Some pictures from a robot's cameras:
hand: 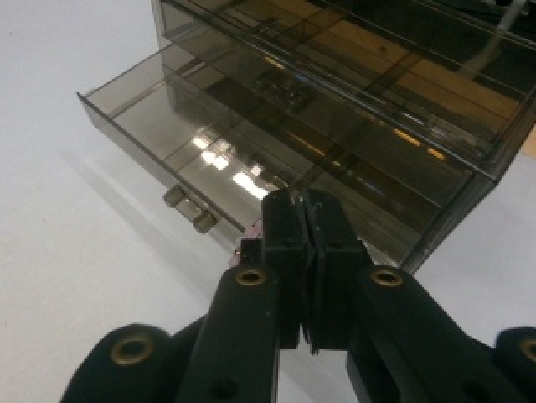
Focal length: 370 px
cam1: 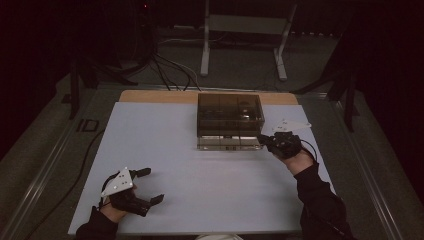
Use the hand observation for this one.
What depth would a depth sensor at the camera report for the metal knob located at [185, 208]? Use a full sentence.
From where the picture was taken, the metal knob located at [185, 208] is about 0.207 m away.
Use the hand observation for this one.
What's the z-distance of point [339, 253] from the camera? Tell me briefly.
The distance between the lens and point [339, 253] is 0.076 m.
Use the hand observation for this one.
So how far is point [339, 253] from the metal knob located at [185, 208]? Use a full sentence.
The Euclidean distance from point [339, 253] to the metal knob located at [185, 208] measures 0.145 m.
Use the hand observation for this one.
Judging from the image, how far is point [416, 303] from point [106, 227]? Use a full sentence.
Point [106, 227] lies at a distance from point [416, 303] of about 0.230 m.
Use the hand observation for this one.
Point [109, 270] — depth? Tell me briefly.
Point [109, 270] sits 0.230 m from the camera.
